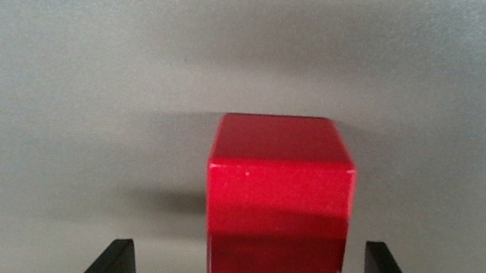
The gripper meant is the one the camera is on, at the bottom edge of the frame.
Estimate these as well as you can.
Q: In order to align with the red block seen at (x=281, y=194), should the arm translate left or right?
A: Right.
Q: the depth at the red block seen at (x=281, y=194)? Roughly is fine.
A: Roughly 13 cm.
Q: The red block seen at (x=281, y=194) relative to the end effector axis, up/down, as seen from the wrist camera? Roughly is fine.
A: Up by 4 cm.
